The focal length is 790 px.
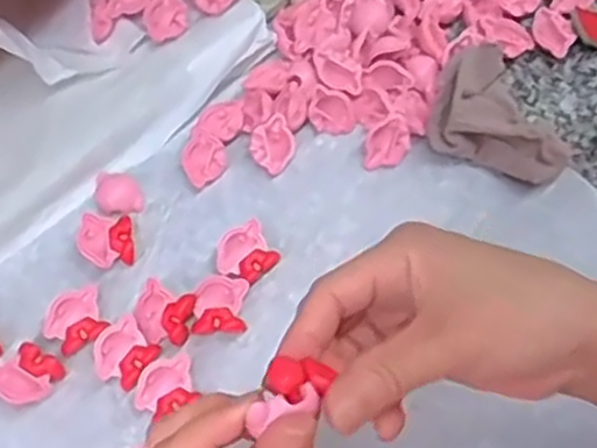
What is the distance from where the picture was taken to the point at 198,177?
515 mm

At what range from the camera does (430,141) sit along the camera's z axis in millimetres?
509

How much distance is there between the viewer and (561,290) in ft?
0.977

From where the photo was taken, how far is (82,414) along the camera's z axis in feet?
1.515

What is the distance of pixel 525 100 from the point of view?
53.6 centimetres

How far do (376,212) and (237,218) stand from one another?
0.289ft

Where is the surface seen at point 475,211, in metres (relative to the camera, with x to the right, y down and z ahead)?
(0.112, -0.008, 0.505)

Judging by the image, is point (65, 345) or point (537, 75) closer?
point (65, 345)

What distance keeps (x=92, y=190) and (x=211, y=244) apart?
0.292 feet

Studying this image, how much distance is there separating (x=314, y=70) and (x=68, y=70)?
0.162 meters

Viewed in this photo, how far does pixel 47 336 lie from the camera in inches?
18.58

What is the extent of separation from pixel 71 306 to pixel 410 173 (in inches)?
8.93

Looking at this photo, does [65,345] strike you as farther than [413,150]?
No

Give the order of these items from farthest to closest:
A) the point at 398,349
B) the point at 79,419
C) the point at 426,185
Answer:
the point at 426,185 → the point at 79,419 → the point at 398,349

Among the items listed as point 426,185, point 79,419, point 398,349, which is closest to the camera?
point 398,349

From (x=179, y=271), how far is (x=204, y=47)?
0.157 metres

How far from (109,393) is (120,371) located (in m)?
0.015

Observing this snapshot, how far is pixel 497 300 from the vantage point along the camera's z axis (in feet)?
0.926

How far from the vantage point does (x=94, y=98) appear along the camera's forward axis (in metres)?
0.525

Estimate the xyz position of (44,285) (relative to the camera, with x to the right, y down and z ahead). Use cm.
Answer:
(-15.9, 3.9, 49.5)

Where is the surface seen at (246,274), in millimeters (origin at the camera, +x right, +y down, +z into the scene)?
(-32, 30, 479)

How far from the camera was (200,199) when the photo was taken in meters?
0.519
